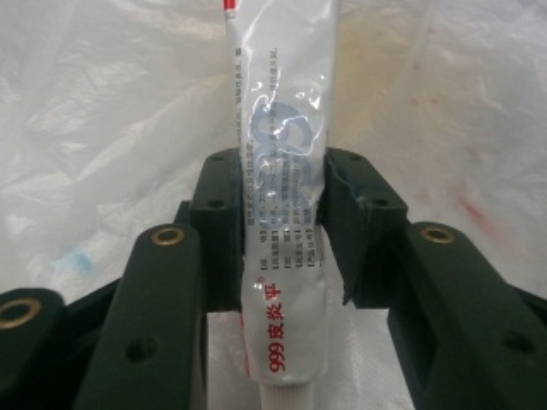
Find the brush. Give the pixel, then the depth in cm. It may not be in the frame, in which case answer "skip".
skip

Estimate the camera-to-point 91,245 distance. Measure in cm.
approximately 12.3 cm

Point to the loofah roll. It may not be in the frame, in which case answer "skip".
skip

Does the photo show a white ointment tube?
yep

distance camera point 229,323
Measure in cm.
approximately 10.9 cm

